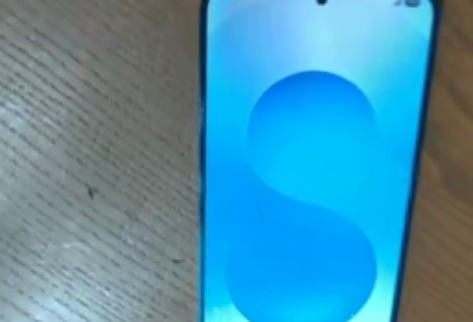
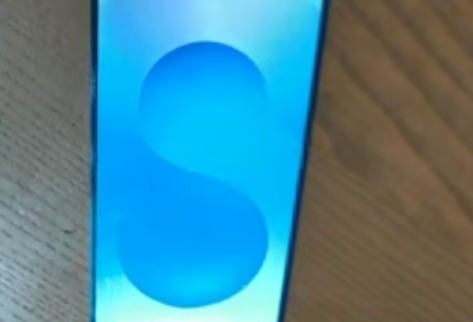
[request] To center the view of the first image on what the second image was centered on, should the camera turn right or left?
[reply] Right
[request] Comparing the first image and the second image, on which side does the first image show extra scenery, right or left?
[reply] Left
